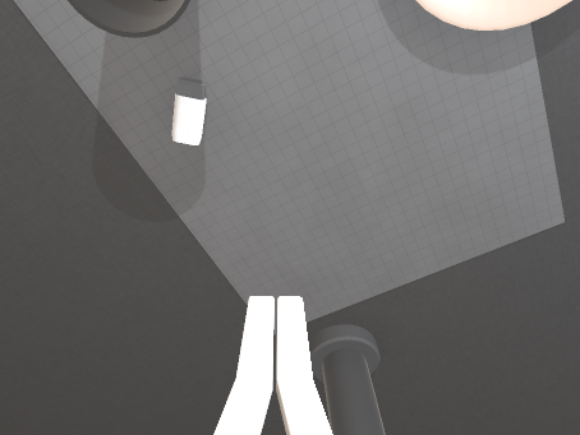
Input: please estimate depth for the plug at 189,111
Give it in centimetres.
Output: ~33.7 centimetres
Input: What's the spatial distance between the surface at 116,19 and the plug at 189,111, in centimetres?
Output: ~9.6 centimetres
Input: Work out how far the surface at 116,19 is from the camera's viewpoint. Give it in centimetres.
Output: ~25.2 centimetres
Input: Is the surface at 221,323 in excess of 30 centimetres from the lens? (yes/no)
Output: yes
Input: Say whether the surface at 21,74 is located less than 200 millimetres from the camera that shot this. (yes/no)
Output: no
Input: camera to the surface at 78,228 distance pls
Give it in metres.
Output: ~0.409 metres
